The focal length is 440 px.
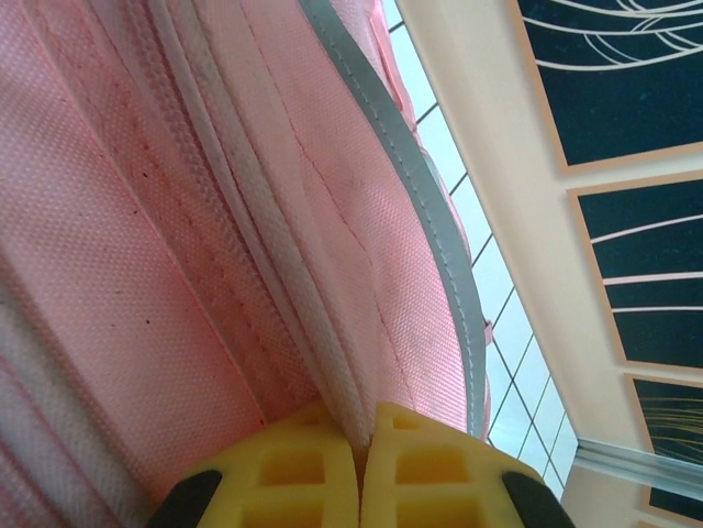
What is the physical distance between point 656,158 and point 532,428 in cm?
44.0

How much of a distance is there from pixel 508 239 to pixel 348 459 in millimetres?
617

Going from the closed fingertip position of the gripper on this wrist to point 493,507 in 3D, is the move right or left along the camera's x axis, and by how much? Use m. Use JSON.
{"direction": "right", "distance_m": 0.018}

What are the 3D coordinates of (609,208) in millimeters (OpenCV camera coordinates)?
(321, -72, 534)

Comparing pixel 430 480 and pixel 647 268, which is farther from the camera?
pixel 647 268

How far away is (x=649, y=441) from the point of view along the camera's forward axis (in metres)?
0.769

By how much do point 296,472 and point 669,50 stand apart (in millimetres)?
510

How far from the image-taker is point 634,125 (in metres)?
0.459

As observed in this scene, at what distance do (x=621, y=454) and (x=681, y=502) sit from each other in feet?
0.345

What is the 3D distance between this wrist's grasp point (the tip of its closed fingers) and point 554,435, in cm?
78.8

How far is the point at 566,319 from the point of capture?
2.260 ft

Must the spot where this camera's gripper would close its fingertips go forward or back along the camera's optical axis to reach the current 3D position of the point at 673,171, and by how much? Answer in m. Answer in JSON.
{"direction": "forward", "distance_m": 0.373}

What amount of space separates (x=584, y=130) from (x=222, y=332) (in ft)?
1.729

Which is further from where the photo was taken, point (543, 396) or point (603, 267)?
point (543, 396)

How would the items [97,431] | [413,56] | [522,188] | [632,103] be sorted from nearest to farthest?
1. [97,431]
2. [632,103]
3. [413,56]
4. [522,188]

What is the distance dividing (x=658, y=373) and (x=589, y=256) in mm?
236

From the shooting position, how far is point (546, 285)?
666 mm

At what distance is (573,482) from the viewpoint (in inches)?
33.45

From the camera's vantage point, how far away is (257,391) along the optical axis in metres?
0.086

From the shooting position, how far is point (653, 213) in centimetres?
50.8

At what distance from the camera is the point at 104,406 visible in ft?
0.234

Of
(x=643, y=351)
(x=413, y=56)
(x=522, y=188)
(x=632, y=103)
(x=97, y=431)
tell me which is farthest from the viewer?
(x=643, y=351)

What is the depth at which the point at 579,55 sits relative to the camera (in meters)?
0.445

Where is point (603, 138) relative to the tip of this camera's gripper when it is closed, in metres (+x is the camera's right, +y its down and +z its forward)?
(0.284, -0.178, 0.390)

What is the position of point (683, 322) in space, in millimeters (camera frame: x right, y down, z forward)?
(450, 76, 578)

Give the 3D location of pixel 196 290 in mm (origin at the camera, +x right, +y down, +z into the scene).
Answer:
(-29, 5, 83)

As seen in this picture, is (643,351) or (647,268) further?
(643,351)
